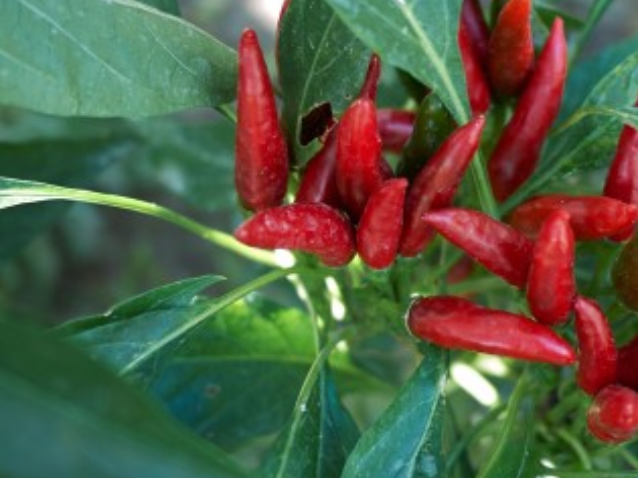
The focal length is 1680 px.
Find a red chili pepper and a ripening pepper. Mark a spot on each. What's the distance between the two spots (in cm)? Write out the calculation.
Red chili pepper: pixel (531, 118), depth: about 43.2 cm
Ripening pepper: pixel (258, 132), depth: about 39.8 cm
Offset across the image: about 6.7 cm
Depth offset = 43.2 - 39.8 = 3.4 cm
Straight-line distance = sqrt(offset across the image^2 + depth offset^2) = sqrt(6.7^2 + 3.4^2) = 7.5 cm
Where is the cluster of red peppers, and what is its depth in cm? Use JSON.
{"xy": [503, 248], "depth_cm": 40.1}
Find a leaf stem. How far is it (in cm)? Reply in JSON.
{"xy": [165, 217], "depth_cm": 43.7}
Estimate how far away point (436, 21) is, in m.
0.401
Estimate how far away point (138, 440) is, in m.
0.301
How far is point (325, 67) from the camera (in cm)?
40.9
